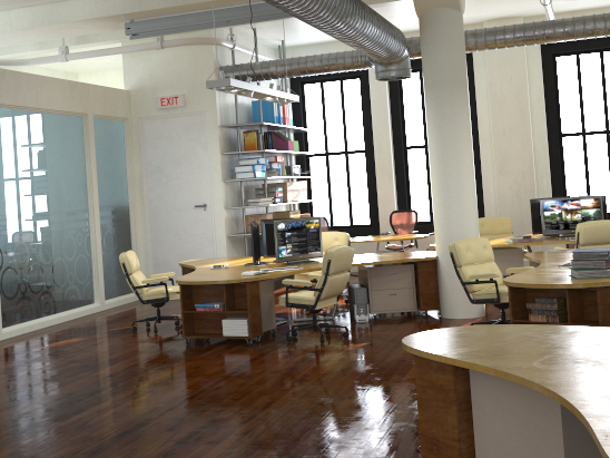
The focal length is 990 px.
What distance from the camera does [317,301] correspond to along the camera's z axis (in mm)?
10730

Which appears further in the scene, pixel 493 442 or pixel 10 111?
pixel 10 111

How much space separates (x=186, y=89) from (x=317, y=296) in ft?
21.1

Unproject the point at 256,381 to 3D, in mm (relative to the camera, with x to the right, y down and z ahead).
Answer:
(-440, 1337, 8802)

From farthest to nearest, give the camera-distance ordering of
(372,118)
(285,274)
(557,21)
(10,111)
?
(372,118) > (557,21) > (10,111) > (285,274)

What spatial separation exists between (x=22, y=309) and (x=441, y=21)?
21.3ft

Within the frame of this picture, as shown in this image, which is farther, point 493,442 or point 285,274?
point 285,274

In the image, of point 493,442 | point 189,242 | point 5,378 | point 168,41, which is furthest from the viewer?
point 189,242

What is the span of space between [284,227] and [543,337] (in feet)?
21.5

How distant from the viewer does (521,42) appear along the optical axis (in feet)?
47.0

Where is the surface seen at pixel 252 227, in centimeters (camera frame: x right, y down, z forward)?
(-66, -2, 1220)

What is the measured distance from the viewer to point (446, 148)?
39.7 feet

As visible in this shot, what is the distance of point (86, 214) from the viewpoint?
48.4 feet

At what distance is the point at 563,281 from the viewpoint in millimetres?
8763

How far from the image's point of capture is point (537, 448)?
211 inches

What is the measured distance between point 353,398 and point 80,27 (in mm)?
7719

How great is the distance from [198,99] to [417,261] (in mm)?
5344

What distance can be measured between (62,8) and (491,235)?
754 cm

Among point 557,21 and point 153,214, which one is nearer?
point 557,21

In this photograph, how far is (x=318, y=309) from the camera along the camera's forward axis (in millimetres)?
11020

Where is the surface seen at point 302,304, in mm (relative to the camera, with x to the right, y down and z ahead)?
(-49, 810, 10814)

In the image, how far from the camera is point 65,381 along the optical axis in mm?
9172

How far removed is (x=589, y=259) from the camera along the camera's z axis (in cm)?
889
